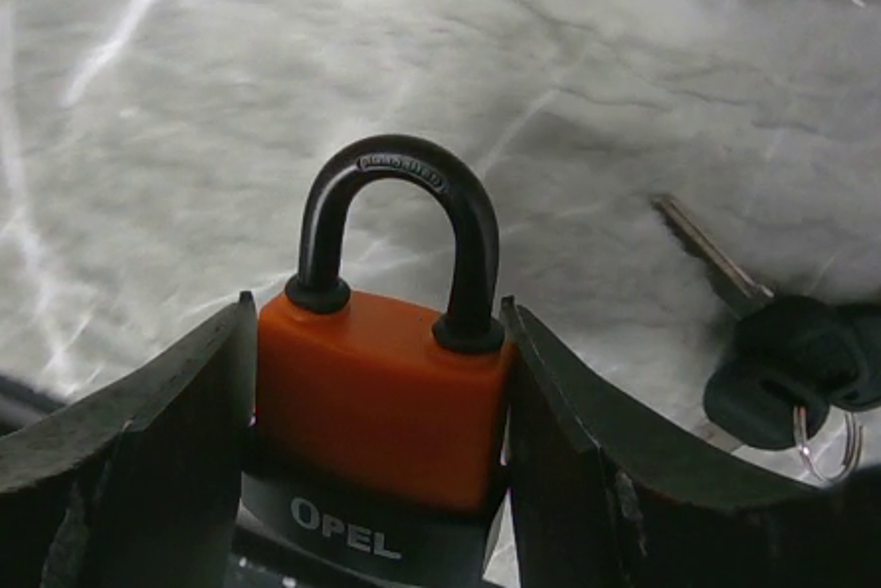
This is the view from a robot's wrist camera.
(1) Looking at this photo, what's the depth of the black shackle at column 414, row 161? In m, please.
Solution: 0.116 meters
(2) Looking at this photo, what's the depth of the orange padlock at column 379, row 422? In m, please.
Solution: 0.120 meters
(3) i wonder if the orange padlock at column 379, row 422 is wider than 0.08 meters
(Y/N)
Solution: N
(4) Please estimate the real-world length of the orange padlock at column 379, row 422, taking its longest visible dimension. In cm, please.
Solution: 7.1 centimeters
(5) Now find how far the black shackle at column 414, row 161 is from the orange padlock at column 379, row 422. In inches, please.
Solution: 1.6 inches
